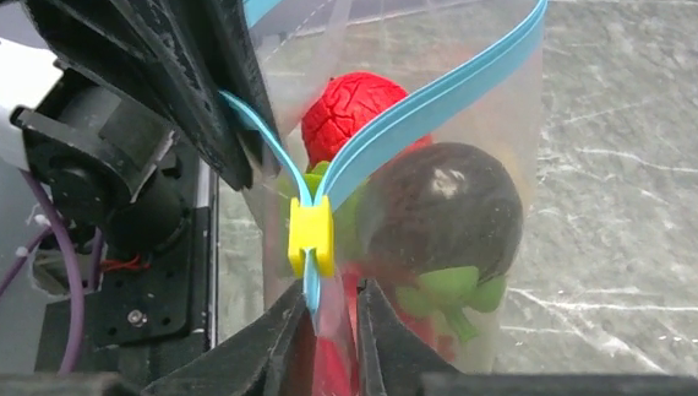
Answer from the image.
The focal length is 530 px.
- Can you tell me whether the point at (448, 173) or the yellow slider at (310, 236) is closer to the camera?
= yellow slider at (310, 236)
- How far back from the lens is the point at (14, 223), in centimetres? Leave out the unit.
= 47.0
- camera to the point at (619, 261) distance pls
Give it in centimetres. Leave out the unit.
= 37.1
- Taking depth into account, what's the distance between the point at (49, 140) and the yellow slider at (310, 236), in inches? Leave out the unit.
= 9.5
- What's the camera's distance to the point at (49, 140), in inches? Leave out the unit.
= 12.1
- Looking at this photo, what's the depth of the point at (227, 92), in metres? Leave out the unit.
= 0.147
